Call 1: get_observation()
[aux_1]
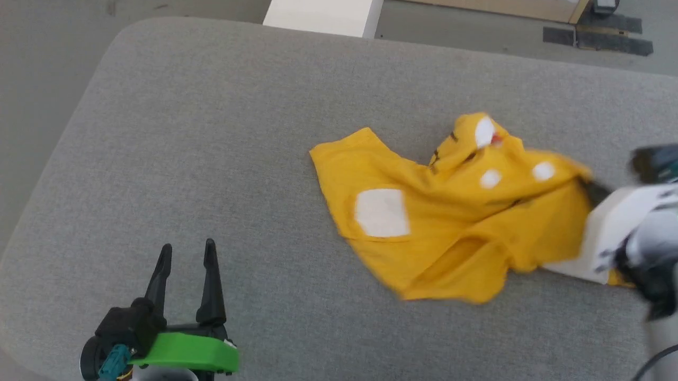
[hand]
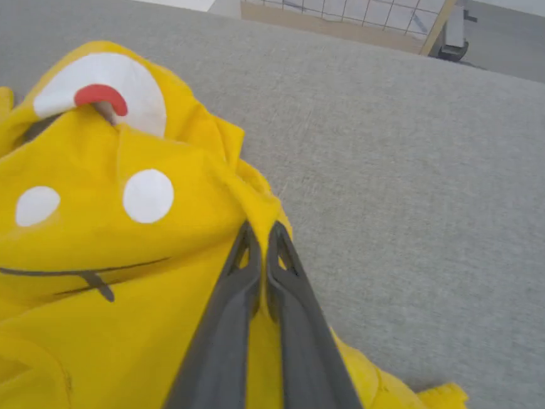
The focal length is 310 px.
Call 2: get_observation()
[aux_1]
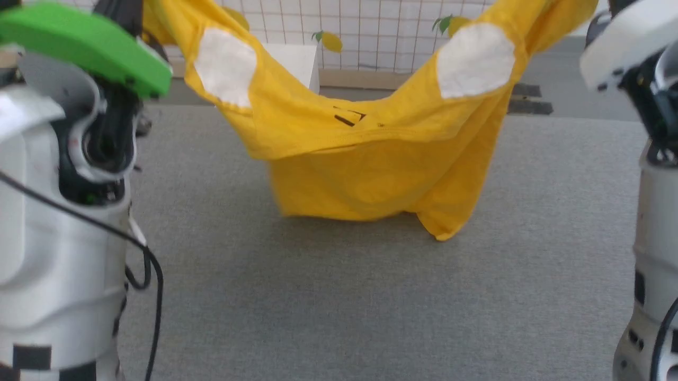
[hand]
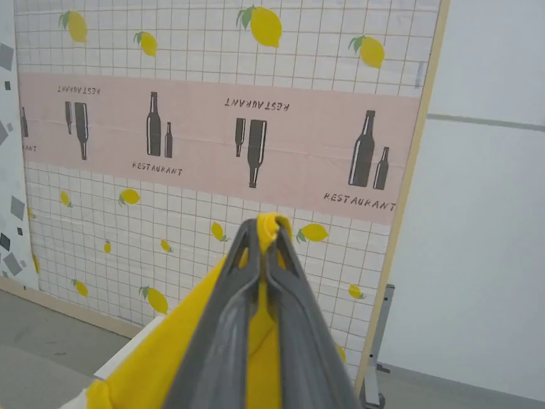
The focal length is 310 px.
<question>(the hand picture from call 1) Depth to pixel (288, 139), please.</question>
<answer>Around 21.2 centimeters.</answer>
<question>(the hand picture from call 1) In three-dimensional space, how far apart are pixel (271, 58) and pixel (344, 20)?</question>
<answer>Roughly 55.4 centimeters.</answer>
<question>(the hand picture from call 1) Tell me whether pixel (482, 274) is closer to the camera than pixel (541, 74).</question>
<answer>yep</answer>
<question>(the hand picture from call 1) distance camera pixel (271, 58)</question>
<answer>25.4 centimeters or so.</answer>
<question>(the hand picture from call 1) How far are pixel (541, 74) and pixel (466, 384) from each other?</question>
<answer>Just about 89.8 centimeters.</answer>
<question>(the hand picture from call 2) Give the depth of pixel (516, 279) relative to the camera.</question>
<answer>It's 89.8 centimeters away.</answer>
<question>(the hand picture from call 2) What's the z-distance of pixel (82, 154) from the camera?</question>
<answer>I'd estimate 95.5 centimeters.</answer>
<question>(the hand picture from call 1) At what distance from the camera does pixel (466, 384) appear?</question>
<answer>Around 15.4 centimeters.</answer>
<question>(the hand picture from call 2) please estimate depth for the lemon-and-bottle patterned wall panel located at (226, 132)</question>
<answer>82.5 centimeters from the camera.</answer>
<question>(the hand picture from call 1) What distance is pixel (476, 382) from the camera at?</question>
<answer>The camera is 15.4 centimeters from pixel (476, 382).</answer>
